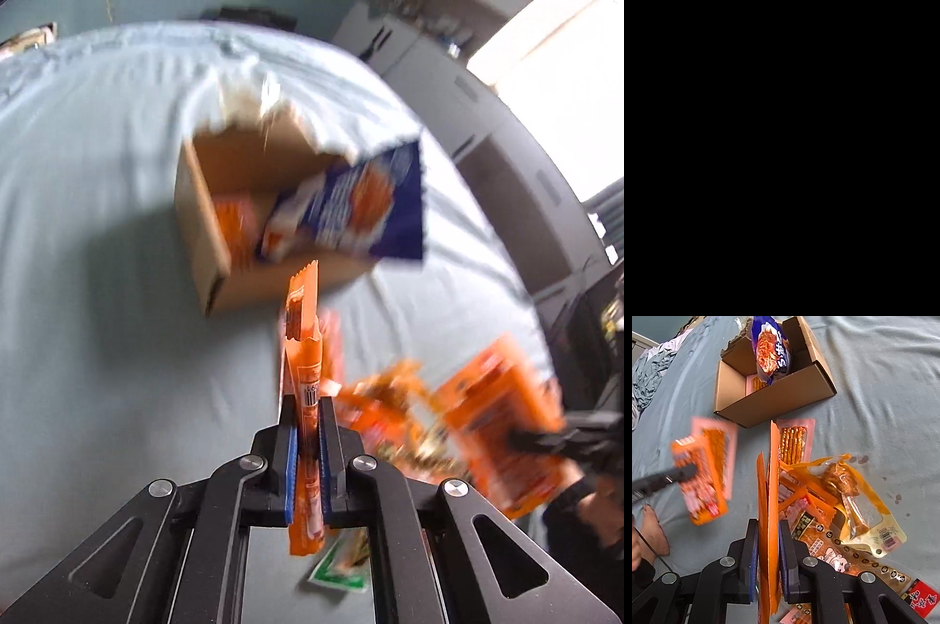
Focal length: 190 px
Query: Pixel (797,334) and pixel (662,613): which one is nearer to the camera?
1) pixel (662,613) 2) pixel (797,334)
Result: 1)
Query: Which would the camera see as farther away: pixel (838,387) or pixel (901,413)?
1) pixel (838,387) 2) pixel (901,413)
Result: 1)
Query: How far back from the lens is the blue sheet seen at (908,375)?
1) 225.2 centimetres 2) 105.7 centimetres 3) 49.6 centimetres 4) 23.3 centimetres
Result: 4)
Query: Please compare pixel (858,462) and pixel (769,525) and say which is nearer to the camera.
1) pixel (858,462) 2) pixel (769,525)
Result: 2)
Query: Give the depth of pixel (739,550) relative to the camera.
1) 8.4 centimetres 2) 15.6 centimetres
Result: 1)
